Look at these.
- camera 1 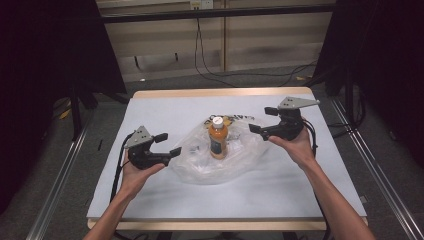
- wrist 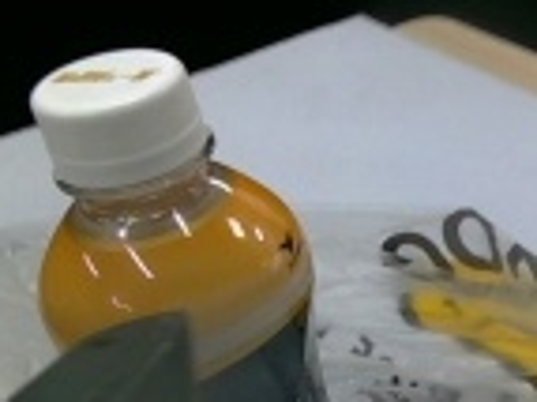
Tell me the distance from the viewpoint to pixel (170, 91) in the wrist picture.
168 millimetres
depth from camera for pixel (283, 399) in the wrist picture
193 millimetres
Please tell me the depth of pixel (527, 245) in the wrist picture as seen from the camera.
387 millimetres
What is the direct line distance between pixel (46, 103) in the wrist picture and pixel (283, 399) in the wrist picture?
81 millimetres
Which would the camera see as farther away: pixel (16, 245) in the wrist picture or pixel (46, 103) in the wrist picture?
Pixel (16, 245) in the wrist picture
